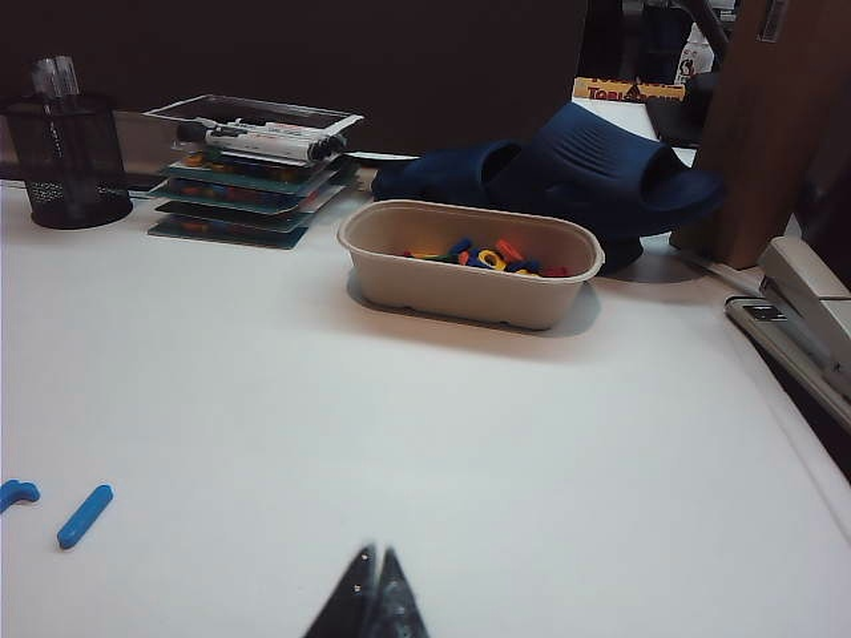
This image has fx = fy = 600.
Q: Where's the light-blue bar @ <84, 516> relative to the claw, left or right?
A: left
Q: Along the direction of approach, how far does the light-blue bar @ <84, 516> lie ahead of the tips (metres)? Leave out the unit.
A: 0.115
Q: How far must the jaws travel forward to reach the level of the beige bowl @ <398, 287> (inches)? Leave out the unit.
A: 12.2
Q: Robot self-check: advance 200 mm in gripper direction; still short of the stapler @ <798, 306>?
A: yes
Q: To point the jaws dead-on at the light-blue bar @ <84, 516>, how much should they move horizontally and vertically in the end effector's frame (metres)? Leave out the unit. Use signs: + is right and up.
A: -0.145, -0.130
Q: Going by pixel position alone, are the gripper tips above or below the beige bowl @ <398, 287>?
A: below
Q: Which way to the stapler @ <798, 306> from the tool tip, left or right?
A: right
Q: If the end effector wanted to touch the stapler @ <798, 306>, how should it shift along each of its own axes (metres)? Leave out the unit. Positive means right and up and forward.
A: 0.244, -0.122, 0.288
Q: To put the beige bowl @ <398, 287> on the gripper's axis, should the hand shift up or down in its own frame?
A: down
